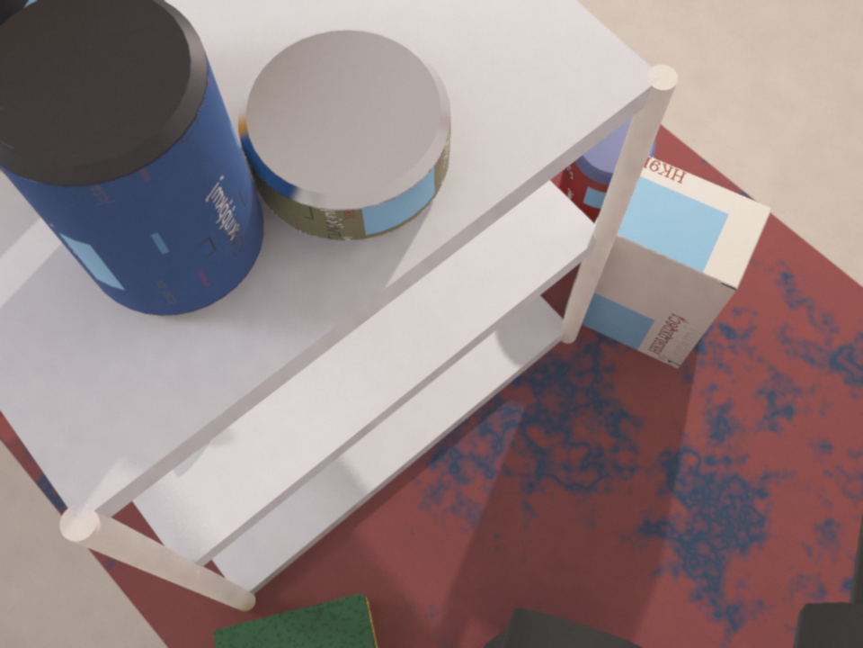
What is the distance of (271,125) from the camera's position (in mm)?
363

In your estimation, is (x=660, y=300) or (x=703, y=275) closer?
(x=703, y=275)

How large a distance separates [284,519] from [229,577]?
52mm

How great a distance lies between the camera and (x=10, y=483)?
133.4 centimetres

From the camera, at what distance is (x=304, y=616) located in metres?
0.607

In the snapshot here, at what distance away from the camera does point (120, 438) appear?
35.3cm

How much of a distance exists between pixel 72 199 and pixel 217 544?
0.259 meters

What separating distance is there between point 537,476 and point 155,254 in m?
0.415

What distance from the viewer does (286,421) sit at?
0.512 m

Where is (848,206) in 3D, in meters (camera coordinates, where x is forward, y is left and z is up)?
(1.493, -0.673, 0.189)

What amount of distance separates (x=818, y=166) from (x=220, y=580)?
130.7cm

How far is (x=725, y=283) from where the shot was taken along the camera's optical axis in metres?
0.563

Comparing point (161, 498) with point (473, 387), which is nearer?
point (161, 498)

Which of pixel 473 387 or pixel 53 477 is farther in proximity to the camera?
pixel 473 387

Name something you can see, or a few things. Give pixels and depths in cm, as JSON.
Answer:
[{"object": "can", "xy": [128, 150], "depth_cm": 27.2}]

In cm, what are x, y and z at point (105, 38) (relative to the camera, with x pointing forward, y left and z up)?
(28.7, 10.1, 8.8)

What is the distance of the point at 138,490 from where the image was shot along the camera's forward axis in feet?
1.175

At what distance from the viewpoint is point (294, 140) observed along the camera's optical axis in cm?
36.0
